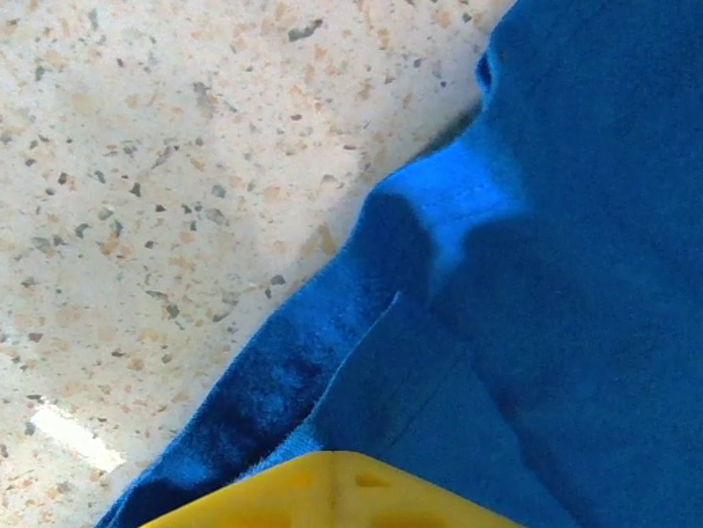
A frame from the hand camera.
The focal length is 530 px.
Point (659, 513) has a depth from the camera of 186 mm.
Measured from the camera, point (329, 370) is 127 mm away.
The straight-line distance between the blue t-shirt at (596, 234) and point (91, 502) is 150 mm.
